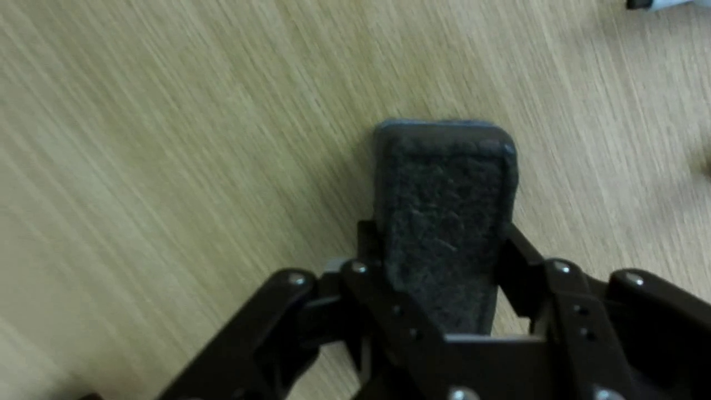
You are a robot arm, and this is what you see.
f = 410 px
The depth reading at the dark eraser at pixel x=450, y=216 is 142 mm.
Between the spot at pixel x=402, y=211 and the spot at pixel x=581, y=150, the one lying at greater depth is the spot at pixel x=581, y=150.
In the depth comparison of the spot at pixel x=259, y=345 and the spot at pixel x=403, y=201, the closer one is the spot at pixel x=259, y=345.
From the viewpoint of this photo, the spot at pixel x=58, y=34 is 149 mm away.
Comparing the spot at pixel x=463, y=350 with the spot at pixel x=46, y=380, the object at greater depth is the spot at pixel x=46, y=380.
